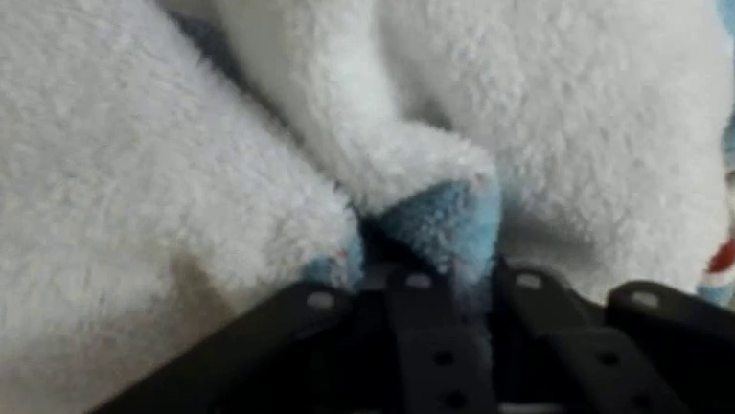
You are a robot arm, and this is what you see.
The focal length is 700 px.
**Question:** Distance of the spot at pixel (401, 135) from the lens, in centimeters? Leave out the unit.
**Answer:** 13.2

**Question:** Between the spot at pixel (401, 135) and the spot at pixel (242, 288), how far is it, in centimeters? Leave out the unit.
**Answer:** 4.1

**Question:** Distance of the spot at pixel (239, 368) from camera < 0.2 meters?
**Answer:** yes

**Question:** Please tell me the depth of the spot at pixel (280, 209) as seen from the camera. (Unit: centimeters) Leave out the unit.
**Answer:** 13.1

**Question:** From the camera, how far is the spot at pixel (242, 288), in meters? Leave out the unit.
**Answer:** 0.129

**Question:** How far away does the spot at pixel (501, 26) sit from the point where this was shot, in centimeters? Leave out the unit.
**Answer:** 12.9

